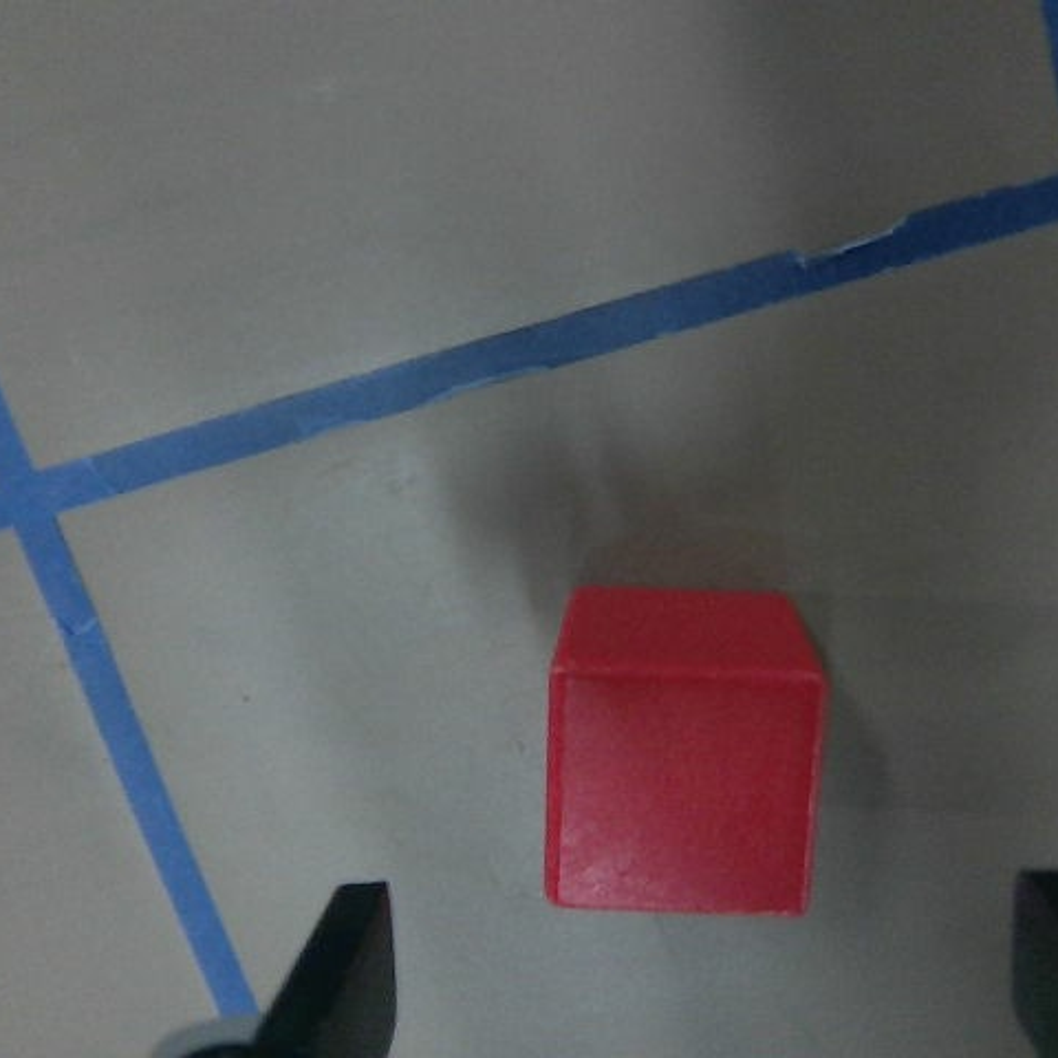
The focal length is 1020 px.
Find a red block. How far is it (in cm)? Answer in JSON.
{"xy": [684, 750], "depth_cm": 18.4}
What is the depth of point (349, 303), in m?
0.213
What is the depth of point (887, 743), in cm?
23.3
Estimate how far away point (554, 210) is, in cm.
20.7
